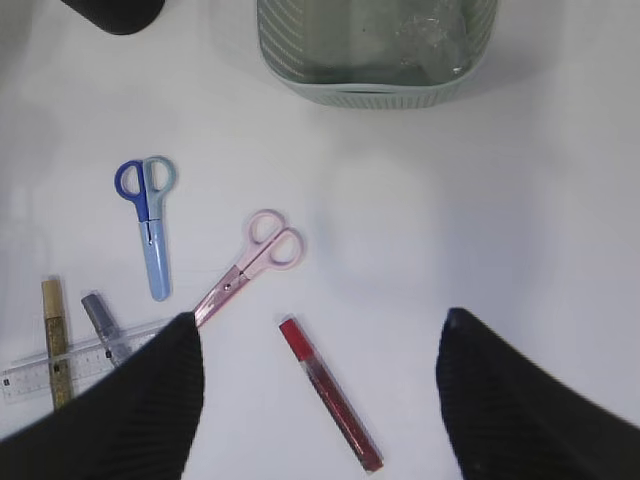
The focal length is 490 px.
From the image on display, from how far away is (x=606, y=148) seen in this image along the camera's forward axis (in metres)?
0.362

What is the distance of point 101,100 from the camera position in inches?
17.43

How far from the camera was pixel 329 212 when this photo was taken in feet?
1.309

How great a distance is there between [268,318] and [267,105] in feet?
0.583

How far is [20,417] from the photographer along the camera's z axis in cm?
43.9

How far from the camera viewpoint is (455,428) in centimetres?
10.8

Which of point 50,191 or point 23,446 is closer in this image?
point 23,446

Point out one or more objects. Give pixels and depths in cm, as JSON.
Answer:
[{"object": "red glue stick", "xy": [330, 395], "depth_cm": 38.0}]

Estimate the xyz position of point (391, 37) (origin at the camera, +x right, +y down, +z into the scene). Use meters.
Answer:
(0.055, -0.146, 0.394)

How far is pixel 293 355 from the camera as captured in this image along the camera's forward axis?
1.305 feet

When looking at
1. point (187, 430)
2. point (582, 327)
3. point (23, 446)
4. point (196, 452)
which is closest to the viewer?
point (23, 446)

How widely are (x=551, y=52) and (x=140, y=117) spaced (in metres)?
0.340

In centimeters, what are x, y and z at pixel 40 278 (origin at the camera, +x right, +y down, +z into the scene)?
(-25.2, 5.2, 44.4)

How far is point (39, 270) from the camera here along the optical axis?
44.4 cm

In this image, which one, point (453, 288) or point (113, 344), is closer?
point (453, 288)

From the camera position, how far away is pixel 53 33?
1.493 ft

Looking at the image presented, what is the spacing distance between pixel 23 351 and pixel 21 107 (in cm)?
22.2

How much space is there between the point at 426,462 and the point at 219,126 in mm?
315
